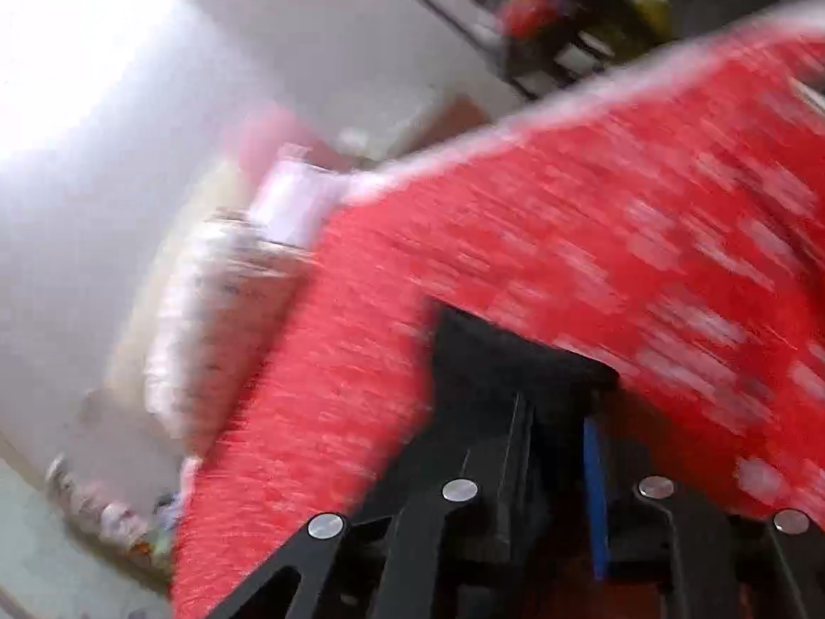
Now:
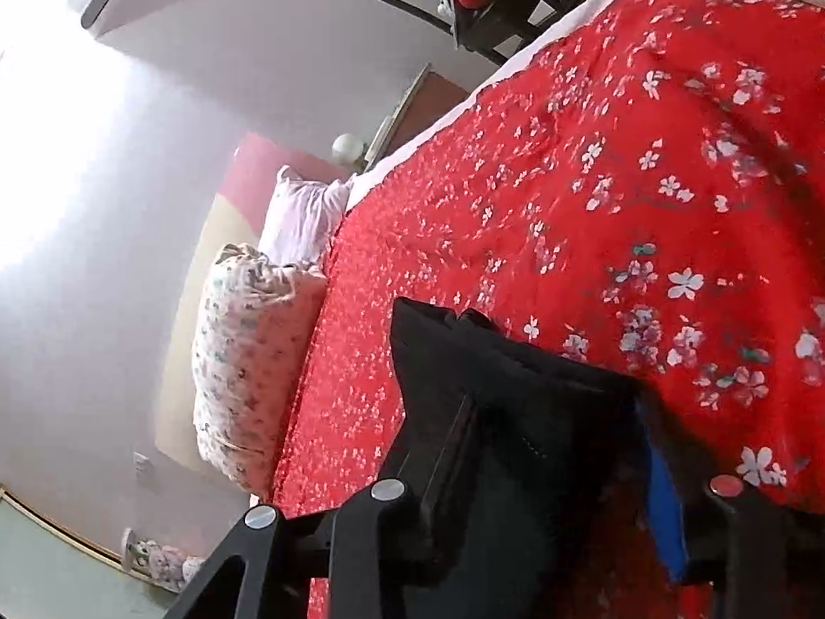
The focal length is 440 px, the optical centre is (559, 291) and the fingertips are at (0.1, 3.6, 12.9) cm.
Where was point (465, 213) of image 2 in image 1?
[492, 234]
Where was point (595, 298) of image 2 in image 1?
[627, 331]
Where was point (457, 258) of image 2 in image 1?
[473, 272]
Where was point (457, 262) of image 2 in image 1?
[473, 276]
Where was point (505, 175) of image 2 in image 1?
[543, 209]
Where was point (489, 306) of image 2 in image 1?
[512, 322]
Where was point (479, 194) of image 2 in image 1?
[510, 220]
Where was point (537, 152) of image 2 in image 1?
[581, 195]
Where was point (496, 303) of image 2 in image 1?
[519, 320]
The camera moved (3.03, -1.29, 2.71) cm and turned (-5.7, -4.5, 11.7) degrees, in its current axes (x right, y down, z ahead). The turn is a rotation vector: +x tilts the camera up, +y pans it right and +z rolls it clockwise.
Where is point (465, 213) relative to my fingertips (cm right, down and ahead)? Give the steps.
Same point in image 1: (492, 234)
Lens distortion: small
Corrected for the turn = (492, 234) rotated by (5.7, 4.5, -11.7) degrees = (511, 201)
Parallax in x = 511 - 465 = 46 px
Pixels from centre = 511 - 559 = -48 px
Depth = (focal length · move right - pixels from centre · move ahead) / parallax = (440 · 3.03 - (-48) · 2.71) / 46 = (1333.2 - (-130.08)) / 46 = 1463.28 / 46 = 31.8 cm
Right of the camera ≈ -7.0 cm
Down from the camera ≈ -5.8 cm
From the fingertips = (right, down, depth) - fingertips = (-7.0, -5.8, 31.8) - (0.1, 3.6, 12.9) = (-7.1, -9.4, 18.9) cm
Would closing now pinch that exact spot? no
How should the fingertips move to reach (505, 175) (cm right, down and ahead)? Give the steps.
Same point in image 1: (543, 209)
Lens distortion: small
Corrected for the turn = (543, 209) rotated by (5.7, 4.5, -11.7) degrees = (556, 165)
Parallax in x = 556 - 505 = 51 px
Pixels from centre = 556 - 559 = -3 px
Depth = (focal length · move right - pixels from centre · move ahead) / parallax = (440 · 3.03 - (-3) · 2.71) / 51 = (1333.2 - (-8.13)) / 51 = 1341.33 / 51 = 26.3 cm
Right of the camera ≈ -3.3 cm
Down from the camera ≈ -7.2 cm
From the fingertips = (right, down, depth) - fingertips = (-3.3, -7.2, 26.3) - (0.1, 3.6, 12.9) = (-3.4, -10.8, 13.4) cm
Would closing now pinch that exact spot? no
